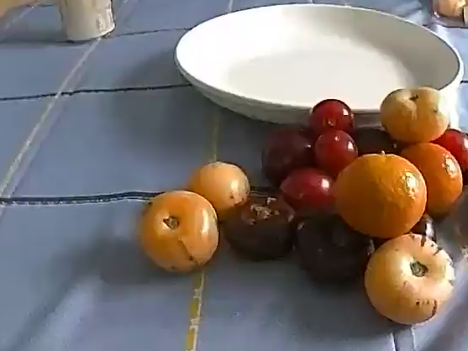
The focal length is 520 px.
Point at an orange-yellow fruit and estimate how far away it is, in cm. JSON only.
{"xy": [382, 190], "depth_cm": 24.2}
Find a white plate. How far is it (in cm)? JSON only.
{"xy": [270, 65], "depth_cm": 47.5}
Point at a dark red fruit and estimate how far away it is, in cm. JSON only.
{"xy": [335, 148], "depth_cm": 29.8}
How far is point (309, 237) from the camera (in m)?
0.273
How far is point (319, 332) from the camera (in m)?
0.249
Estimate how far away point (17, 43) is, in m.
0.601
